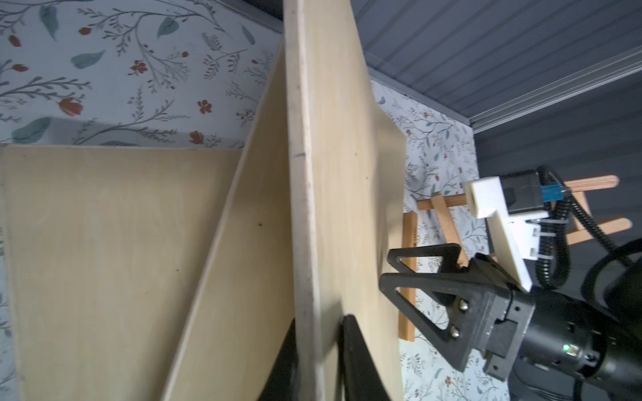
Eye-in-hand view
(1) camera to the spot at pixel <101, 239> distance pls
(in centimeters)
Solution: 19.6 cm.
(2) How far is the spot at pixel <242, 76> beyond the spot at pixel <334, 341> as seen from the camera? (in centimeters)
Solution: 23.1 cm.
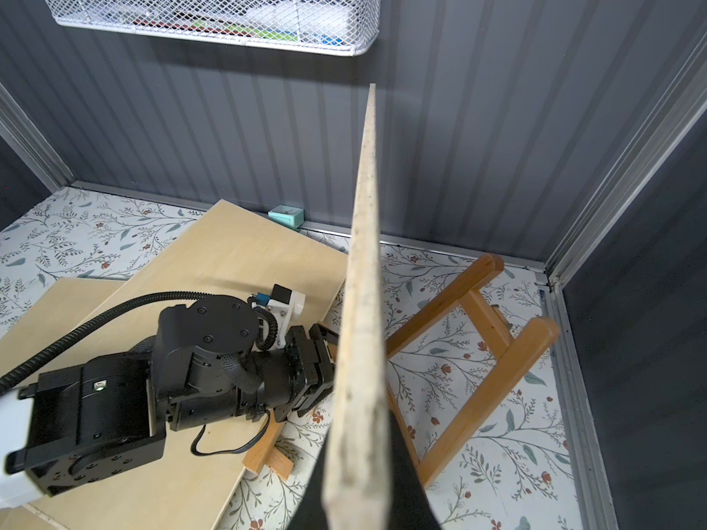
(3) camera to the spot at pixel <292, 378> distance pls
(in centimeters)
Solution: 30.5 cm.
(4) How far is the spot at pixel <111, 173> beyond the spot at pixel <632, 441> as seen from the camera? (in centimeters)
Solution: 37.7 cm.
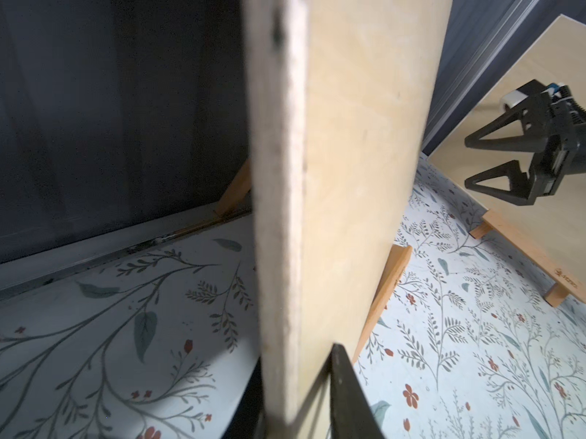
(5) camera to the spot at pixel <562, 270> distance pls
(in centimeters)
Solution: 39.8 cm.
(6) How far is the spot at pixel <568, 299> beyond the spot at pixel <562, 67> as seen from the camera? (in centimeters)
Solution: 6.5 cm.
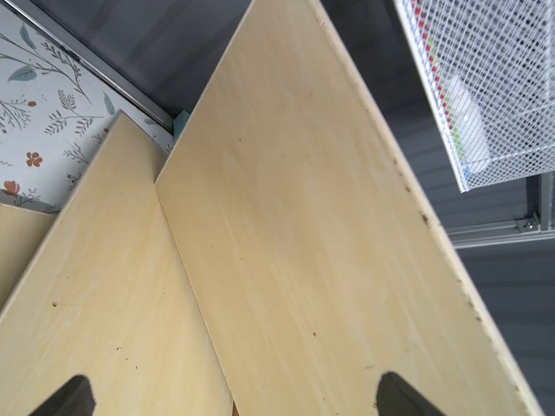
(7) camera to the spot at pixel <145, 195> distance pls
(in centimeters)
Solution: 34.6 cm.
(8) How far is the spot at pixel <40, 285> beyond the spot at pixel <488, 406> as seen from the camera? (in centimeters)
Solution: 5.9 cm.
